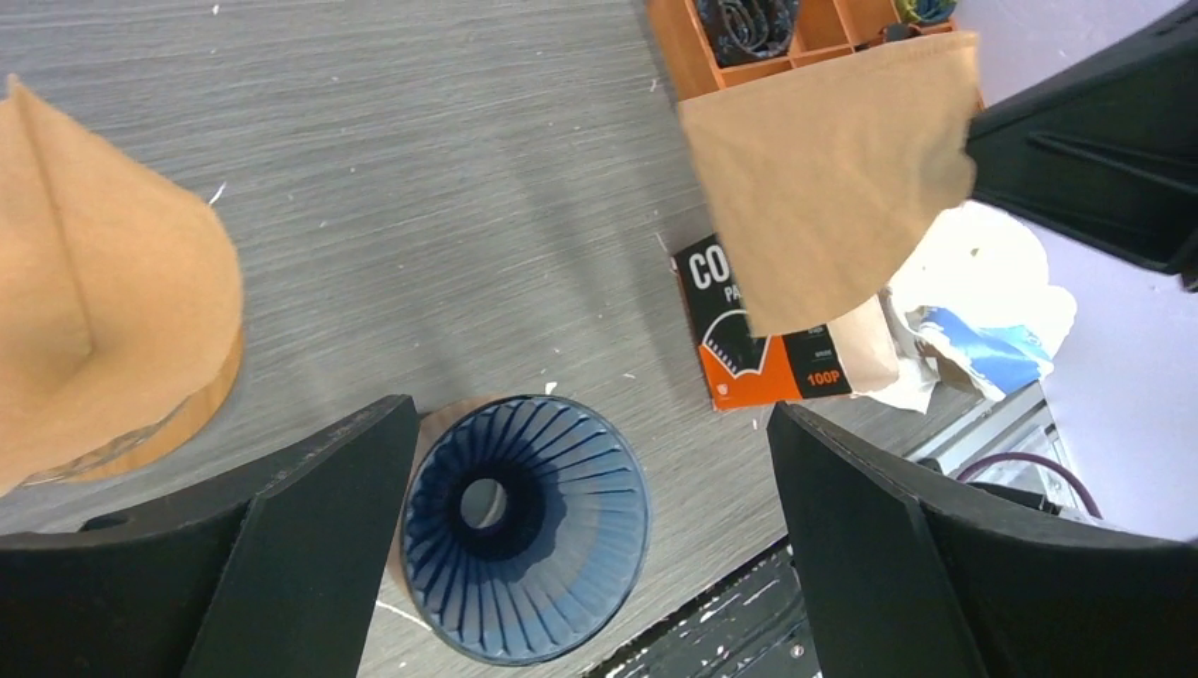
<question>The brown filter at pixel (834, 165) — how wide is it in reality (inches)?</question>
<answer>About 3.8 in.</answer>
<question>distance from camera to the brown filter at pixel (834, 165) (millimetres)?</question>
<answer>About 224 mm.</answer>
